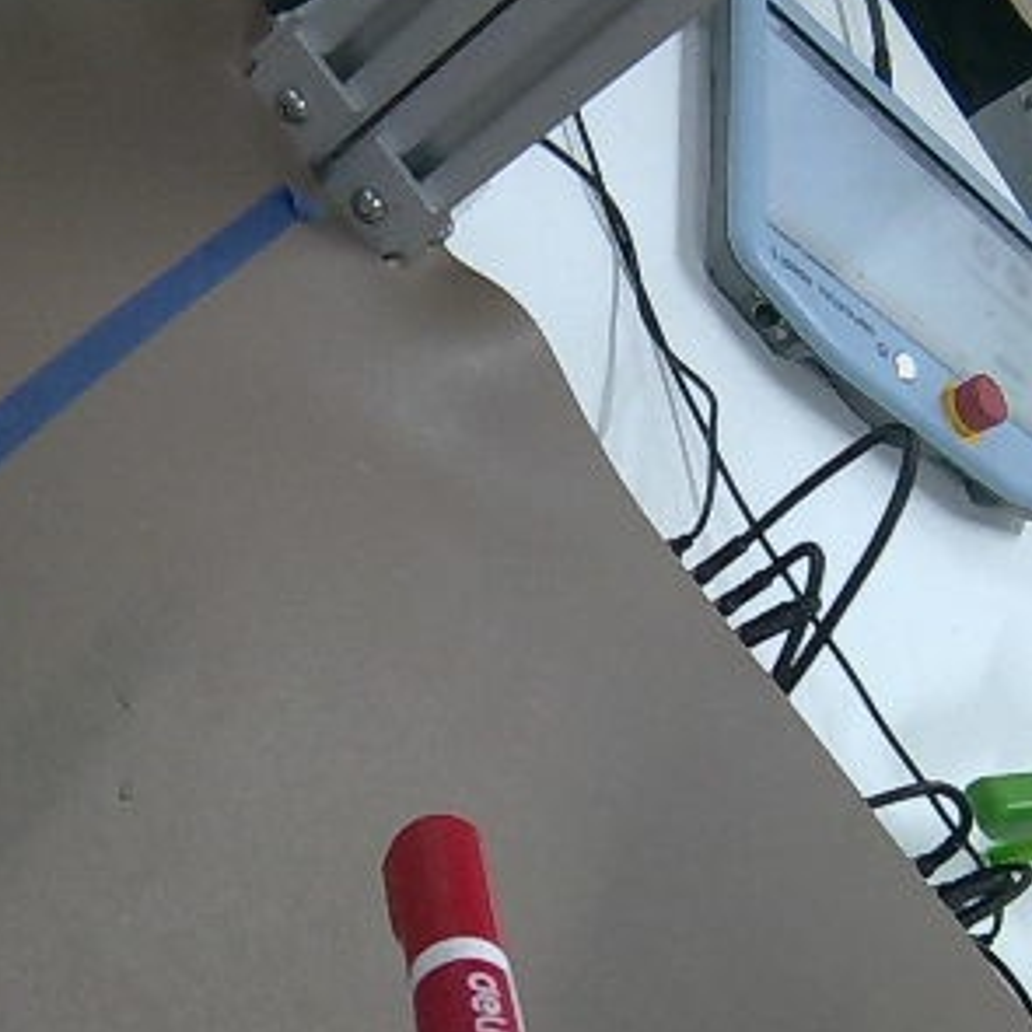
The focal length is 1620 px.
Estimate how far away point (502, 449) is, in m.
0.468
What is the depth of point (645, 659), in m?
0.483
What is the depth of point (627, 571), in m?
0.491
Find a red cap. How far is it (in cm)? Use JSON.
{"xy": [432, 869], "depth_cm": 22.5}
